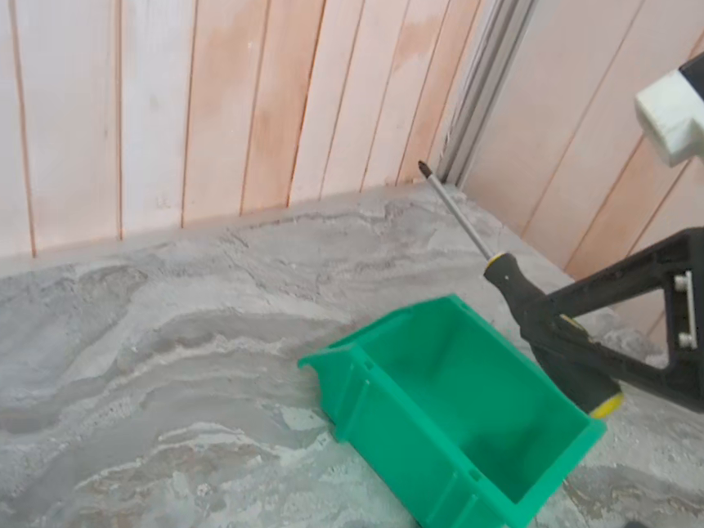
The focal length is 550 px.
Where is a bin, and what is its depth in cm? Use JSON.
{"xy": [383, 418], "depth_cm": 35.7}
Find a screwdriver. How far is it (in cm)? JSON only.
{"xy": [510, 282], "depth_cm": 26.1}
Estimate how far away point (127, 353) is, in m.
0.407
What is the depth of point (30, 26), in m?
0.391
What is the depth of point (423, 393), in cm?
45.1
